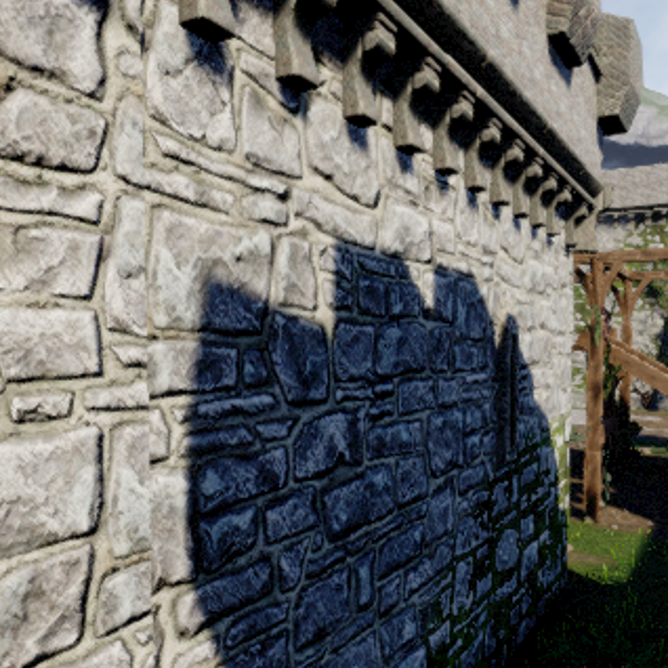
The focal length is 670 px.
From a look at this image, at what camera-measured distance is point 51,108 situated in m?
3.71

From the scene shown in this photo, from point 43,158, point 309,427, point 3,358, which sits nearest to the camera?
point 3,358

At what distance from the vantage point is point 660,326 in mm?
43582

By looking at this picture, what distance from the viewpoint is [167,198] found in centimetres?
442

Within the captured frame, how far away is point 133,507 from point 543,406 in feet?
31.3

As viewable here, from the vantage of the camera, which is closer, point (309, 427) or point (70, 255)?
point (70, 255)

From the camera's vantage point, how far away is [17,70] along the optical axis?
356cm

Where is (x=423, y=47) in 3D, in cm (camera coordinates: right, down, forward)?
(89, -275, 675)

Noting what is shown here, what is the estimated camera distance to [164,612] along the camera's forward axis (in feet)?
14.1

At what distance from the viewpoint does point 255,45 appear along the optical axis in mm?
5201

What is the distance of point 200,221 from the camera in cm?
467

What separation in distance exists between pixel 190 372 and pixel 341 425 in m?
2.00

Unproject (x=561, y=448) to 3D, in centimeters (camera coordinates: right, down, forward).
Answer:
(471, 240, 1343)

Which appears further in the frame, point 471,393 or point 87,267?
point 471,393

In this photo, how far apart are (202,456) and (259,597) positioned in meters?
1.33

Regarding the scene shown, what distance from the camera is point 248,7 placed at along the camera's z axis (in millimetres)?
5150

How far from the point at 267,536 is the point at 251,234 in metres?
2.33

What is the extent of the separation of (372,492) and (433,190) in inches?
141

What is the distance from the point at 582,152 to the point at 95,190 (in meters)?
10.7

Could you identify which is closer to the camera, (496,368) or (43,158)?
(43,158)

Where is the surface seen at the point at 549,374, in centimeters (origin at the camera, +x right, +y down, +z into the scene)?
(410, 82, 1250)

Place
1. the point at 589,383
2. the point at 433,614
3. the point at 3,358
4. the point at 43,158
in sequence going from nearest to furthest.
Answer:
1. the point at 3,358
2. the point at 43,158
3. the point at 433,614
4. the point at 589,383

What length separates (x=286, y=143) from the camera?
551 centimetres
